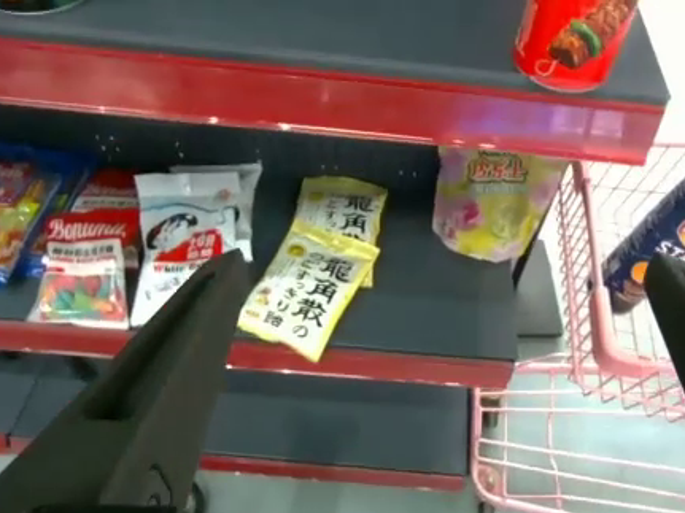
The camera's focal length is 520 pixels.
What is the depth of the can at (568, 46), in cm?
30.7
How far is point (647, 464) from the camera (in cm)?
112.5
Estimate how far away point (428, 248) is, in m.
0.771
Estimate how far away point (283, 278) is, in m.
0.698
